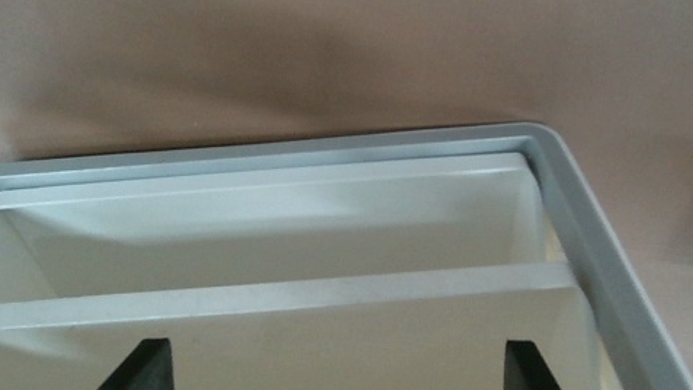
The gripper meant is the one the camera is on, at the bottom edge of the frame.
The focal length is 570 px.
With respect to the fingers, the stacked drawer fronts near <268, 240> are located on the left.
